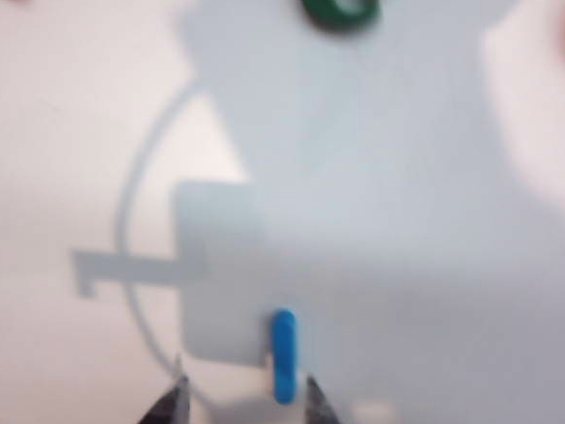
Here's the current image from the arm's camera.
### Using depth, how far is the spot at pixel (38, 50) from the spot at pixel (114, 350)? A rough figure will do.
10 centimetres

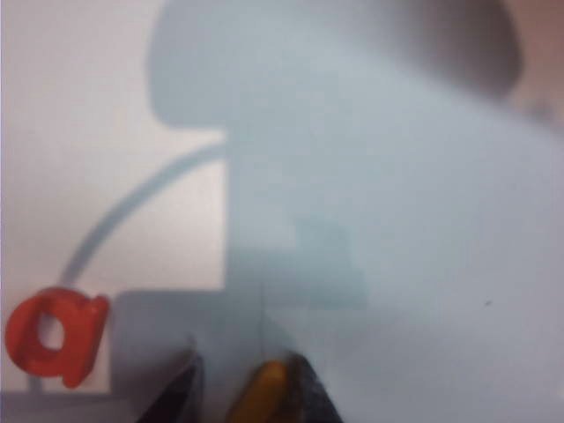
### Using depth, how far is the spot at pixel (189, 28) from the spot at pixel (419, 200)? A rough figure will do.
6 centimetres

